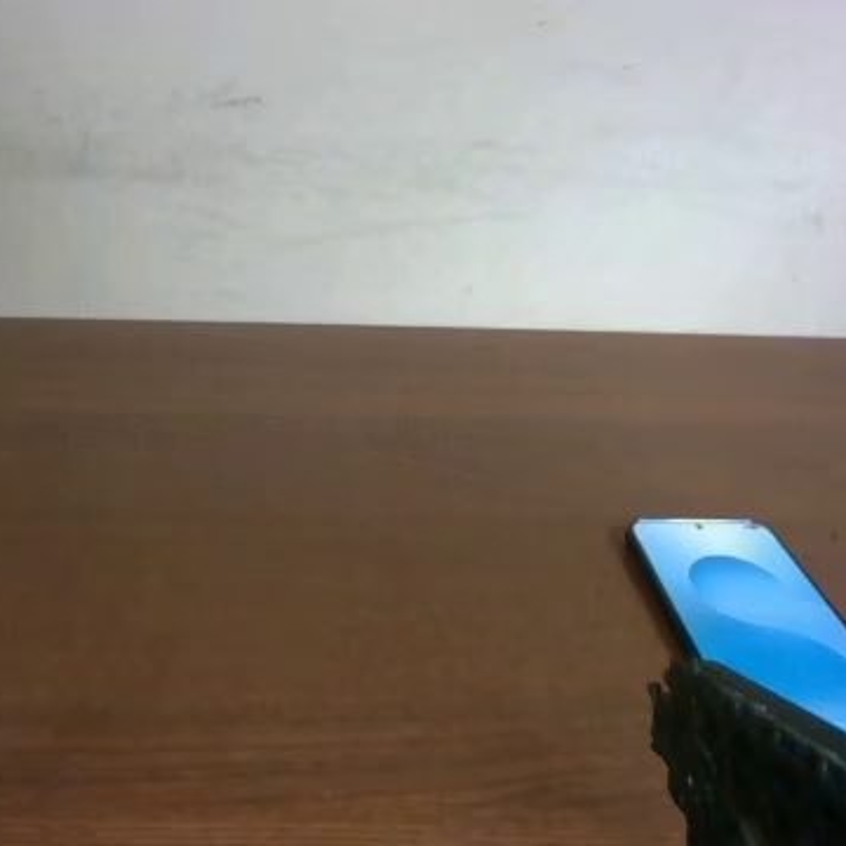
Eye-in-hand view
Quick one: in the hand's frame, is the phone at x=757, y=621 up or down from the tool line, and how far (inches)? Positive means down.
6.1
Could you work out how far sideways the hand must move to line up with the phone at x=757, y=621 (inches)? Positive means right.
7.6
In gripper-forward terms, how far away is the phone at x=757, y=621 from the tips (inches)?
7.6
